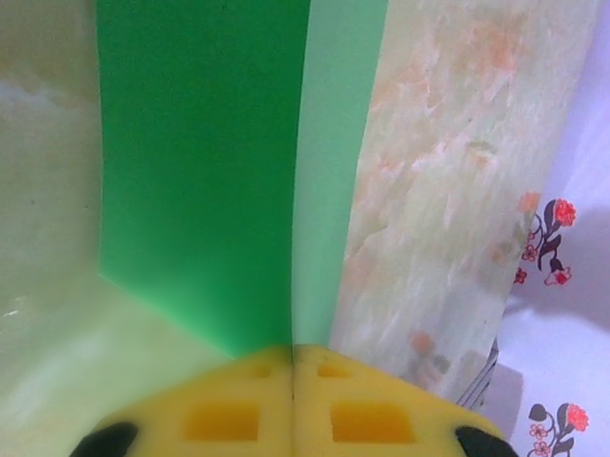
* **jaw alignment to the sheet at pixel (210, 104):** 14 millimetres left, then 43 millimetres up.
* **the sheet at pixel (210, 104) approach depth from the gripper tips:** 10 millimetres.
